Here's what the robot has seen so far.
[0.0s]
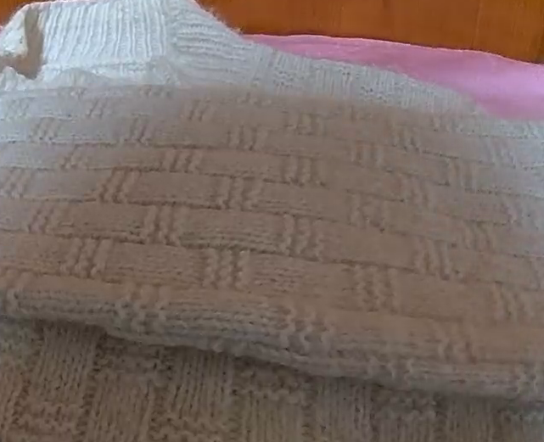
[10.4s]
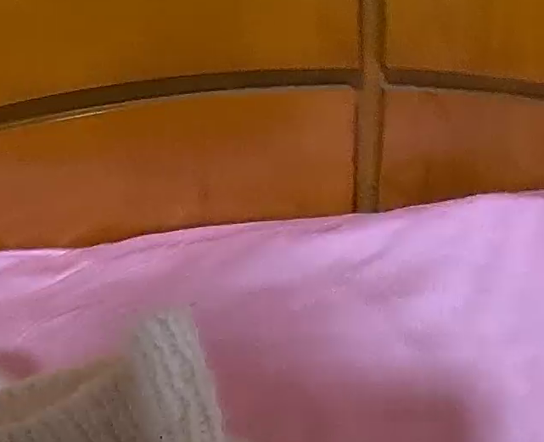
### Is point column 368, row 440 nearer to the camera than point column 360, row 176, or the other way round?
Point column 368, row 440.

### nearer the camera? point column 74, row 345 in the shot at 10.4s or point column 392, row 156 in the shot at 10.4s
Point column 74, row 345 in the shot at 10.4s.

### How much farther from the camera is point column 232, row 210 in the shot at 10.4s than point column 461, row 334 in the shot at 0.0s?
36 centimetres.

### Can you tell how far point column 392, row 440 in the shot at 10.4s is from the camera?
~27 centimetres.

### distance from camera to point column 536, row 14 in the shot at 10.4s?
~41 centimetres.

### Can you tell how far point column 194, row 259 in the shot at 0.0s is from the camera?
~13 centimetres.

